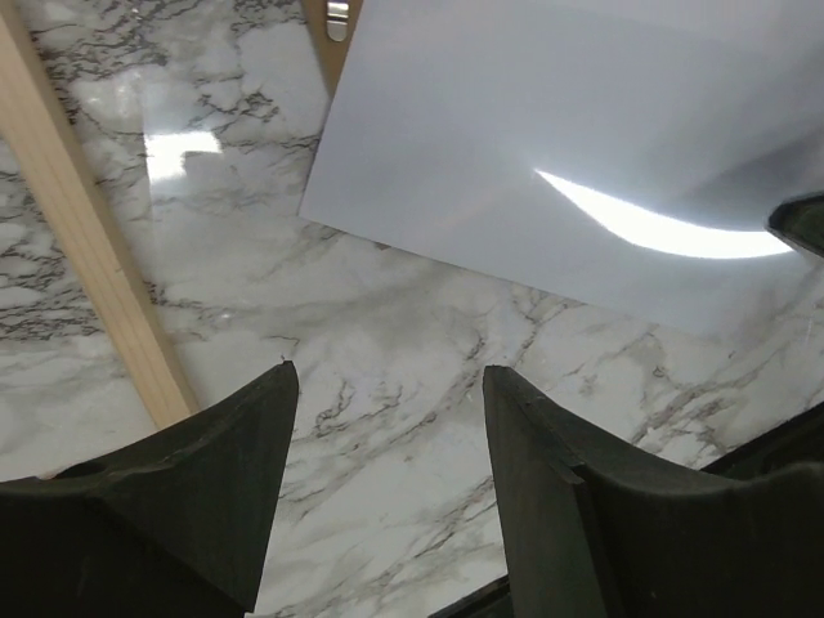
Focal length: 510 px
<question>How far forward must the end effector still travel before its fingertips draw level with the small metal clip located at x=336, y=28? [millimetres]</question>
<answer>approximately 129 mm</answer>
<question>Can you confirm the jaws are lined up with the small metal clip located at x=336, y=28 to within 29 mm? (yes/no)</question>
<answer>no</answer>
